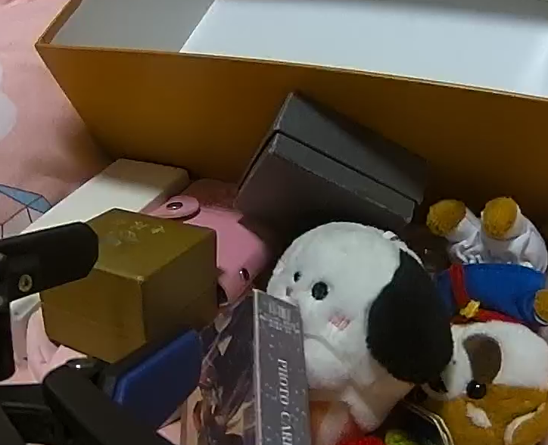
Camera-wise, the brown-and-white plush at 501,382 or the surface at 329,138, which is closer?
brown-and-white plush at 501,382
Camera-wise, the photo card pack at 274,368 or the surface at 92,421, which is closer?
surface at 92,421
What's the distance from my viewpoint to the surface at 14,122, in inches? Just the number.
13.2
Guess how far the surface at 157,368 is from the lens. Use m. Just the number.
0.105
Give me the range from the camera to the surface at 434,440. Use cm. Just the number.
20.7
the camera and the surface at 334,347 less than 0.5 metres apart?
Yes.
